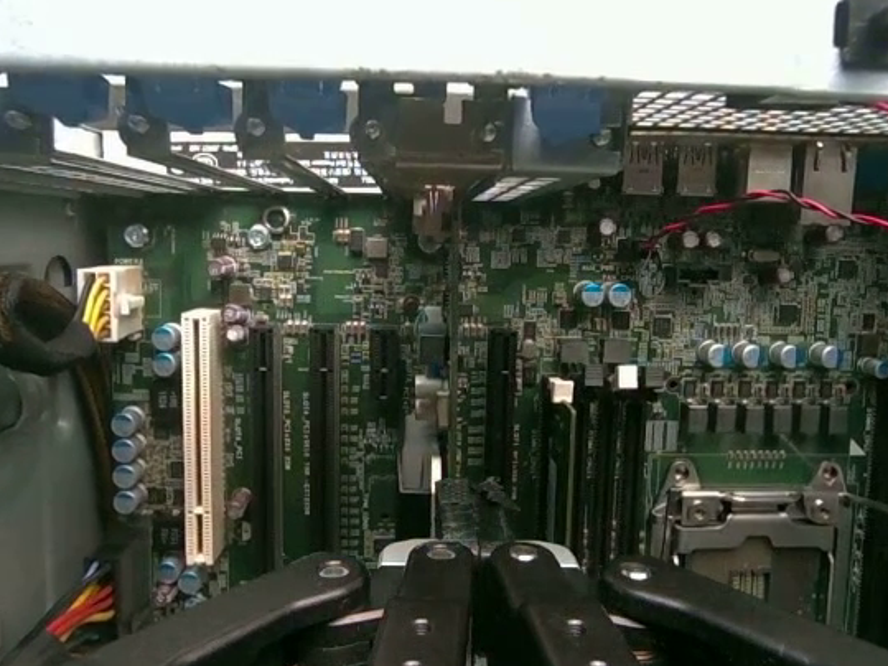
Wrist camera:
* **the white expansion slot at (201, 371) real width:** 1.3 cm.
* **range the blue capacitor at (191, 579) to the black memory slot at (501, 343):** 13.6 cm.
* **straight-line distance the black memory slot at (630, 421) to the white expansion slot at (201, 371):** 14.8 cm.
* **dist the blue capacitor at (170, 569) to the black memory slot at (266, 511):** 3.8 cm.
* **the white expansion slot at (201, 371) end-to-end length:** 8.6 cm.
